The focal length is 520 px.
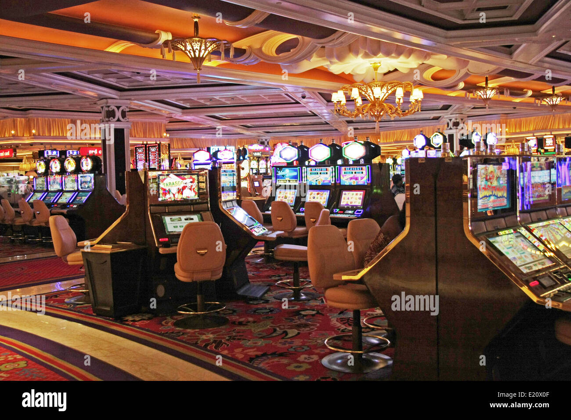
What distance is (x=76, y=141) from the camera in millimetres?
17594

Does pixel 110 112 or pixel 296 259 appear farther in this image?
pixel 110 112

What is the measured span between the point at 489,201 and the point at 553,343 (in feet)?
3.47

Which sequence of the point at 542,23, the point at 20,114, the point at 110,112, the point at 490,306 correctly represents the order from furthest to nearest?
the point at 20,114, the point at 110,112, the point at 542,23, the point at 490,306

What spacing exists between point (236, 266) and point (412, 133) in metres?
16.2

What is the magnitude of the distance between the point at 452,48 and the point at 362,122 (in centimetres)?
1109

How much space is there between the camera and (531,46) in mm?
7754

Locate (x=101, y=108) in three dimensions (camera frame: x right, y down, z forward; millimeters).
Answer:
(-4067, -2250, 11469)

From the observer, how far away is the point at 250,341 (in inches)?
150

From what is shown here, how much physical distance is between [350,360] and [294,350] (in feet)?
1.45

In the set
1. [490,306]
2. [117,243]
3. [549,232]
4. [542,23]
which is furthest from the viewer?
[542,23]

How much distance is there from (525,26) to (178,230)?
16.3 feet

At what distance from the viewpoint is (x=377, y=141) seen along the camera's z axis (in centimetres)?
2125

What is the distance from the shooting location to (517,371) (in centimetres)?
281

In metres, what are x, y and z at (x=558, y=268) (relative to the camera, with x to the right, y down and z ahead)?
(1.44, 0.31, 2.74)

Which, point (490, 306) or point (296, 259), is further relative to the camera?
point (296, 259)

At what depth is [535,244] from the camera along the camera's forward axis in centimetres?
284

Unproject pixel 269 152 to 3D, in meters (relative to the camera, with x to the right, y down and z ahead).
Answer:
(-0.56, -1.96, 17.62)

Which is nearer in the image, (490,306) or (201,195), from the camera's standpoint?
(490,306)

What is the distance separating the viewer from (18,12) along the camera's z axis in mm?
5258

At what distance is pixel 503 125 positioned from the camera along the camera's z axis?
17.3 metres

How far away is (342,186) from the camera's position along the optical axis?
7035 millimetres

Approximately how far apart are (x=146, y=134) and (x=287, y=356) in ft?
46.3
